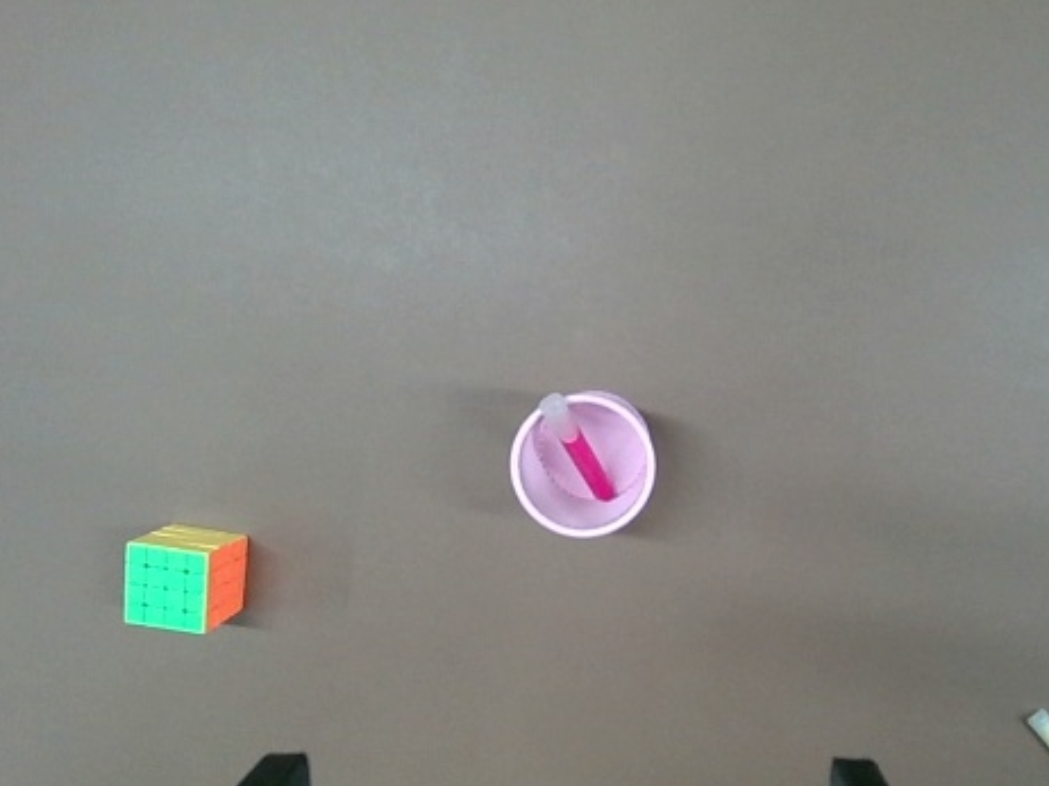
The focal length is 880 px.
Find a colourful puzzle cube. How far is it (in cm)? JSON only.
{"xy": [182, 571], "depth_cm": 61.0}
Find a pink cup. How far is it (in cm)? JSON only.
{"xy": [552, 491], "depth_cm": 61.9}
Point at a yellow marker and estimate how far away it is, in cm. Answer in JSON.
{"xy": [1041, 721], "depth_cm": 65.7}
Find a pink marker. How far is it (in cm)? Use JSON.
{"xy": [557, 412], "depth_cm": 53.4}
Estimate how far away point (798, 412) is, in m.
0.63
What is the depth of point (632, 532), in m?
0.65
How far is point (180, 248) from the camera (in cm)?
63.3
